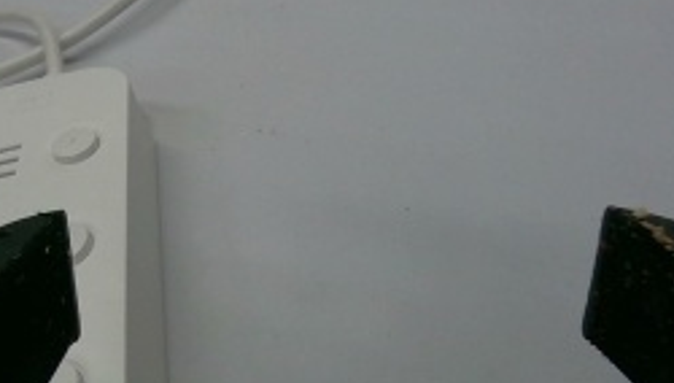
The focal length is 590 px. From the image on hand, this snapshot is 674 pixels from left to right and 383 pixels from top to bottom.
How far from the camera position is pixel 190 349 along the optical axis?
15.6cm

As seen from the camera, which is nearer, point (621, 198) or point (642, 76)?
point (621, 198)

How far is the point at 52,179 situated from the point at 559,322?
146 millimetres

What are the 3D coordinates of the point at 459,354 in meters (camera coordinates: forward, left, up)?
(0.153, -0.031, -0.042)

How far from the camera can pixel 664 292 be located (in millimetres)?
83

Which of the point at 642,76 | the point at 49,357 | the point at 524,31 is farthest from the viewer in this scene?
the point at 524,31

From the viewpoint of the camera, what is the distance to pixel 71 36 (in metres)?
0.26

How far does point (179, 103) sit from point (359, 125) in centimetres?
7.6

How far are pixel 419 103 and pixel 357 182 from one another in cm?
4.8

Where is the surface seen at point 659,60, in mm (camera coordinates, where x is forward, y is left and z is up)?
(239, -122, 50)

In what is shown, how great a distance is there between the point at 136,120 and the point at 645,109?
0.18 m

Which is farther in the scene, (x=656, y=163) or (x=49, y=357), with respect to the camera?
(x=656, y=163)

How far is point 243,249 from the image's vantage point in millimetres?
180

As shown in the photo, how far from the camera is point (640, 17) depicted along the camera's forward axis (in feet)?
0.86

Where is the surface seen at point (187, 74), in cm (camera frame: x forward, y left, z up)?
(25.3, 6.6, 5.1)

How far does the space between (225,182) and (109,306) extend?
7.9 centimetres

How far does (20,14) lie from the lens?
0.28 meters

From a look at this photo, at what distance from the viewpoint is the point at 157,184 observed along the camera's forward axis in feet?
0.66

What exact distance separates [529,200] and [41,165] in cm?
15.0

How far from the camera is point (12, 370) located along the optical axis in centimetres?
7.3

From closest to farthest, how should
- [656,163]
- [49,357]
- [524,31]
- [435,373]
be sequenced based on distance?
[49,357]
[435,373]
[656,163]
[524,31]

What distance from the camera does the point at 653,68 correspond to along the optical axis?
236 mm

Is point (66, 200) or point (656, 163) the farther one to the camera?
point (656, 163)
